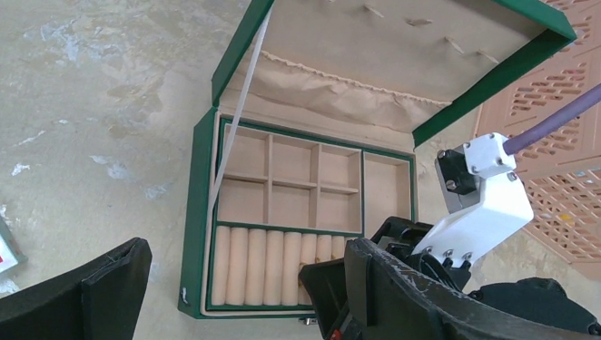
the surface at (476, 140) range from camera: 22 cm
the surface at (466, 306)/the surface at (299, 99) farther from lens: The surface at (299, 99)
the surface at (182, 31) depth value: 39 cm
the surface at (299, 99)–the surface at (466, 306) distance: 28 cm
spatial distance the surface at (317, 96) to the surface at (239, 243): 14 cm
